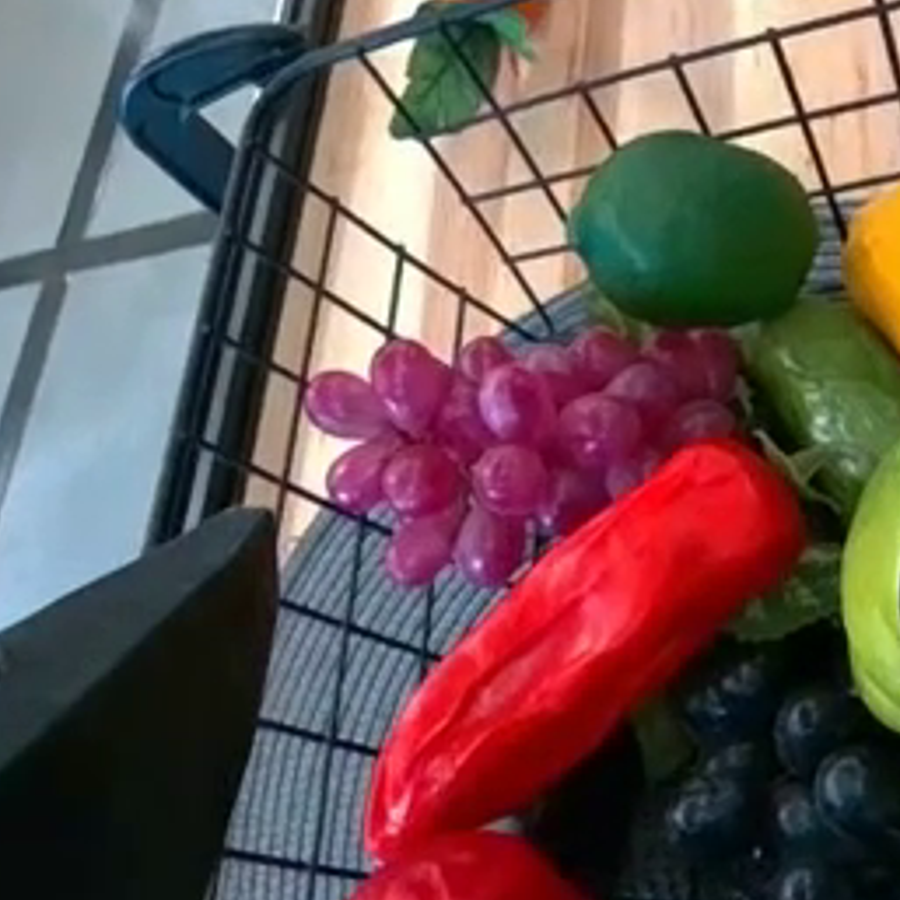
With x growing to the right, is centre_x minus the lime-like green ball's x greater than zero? No.
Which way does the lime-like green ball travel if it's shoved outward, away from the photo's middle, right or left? Right.
